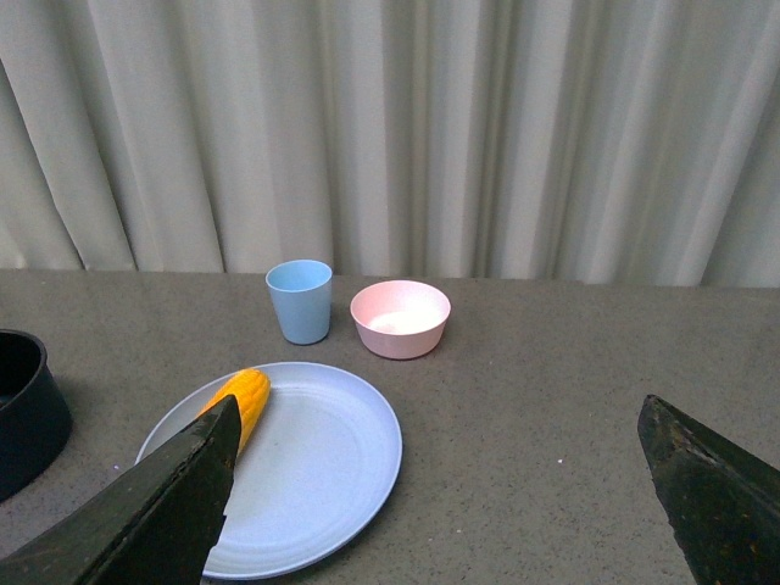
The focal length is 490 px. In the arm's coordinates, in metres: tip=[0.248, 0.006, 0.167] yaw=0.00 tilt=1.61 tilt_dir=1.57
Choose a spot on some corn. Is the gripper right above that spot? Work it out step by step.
Corn: pixel (250, 384)
Where the gripper would land: below the picture
Gap right in the picture ~ -0.151 m
Gap up in the picture ~ 0.298 m
Picture right, in the arm's axes = (cos(yaw), sin(yaw)) = (cos(0.00), sin(0.00)) = (1.000, 0.000)
Picture up, in the arm's axes = (-sin(yaw), cos(yaw)) = (0.000, 1.000)
Move = gap right * picture right + gap up * picture up = -0.151 * (1.000, 0.000) + 0.298 * (0.000, 1.000) = (-0.151, 0.298) m
New position = tip + move = (0.248, 0.006) + (-0.151, 0.298) = (0.097, 0.304) m
Distance to move = sqrt((-0.151)**2 + 0.298**2) = 0.334 m
Lined up (within 0.02 m)? 0.334 >= 0.02, so no
